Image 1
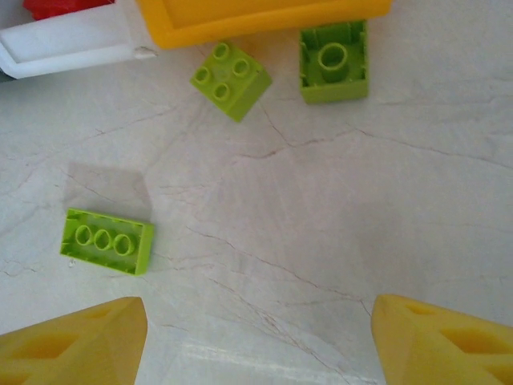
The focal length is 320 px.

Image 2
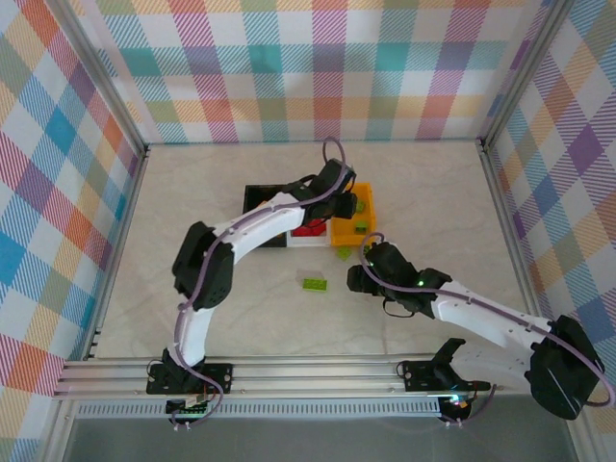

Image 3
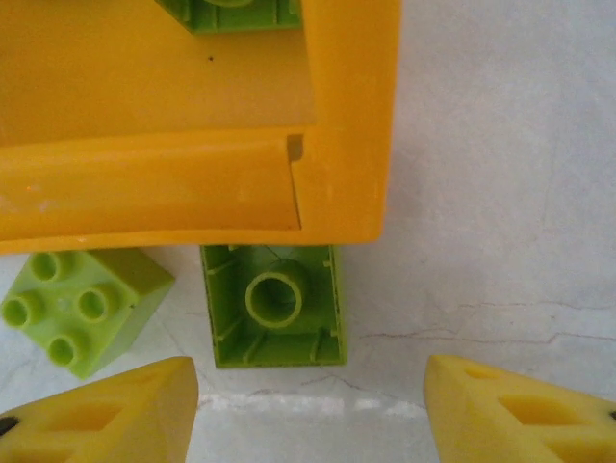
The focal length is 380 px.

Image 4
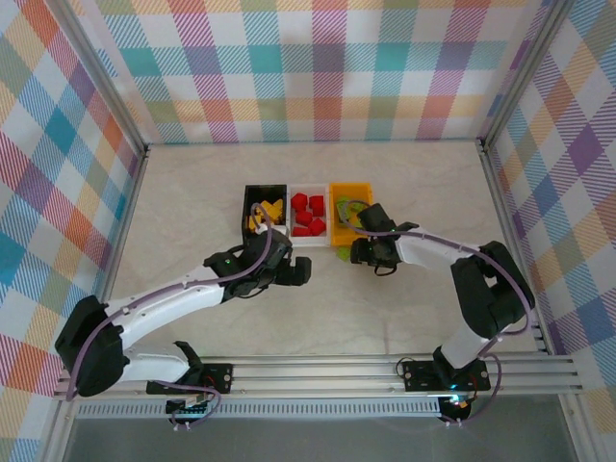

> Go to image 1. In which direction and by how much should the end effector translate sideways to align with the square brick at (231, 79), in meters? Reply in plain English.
I'd say 0.014 m left.
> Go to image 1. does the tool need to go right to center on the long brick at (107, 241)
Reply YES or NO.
NO.
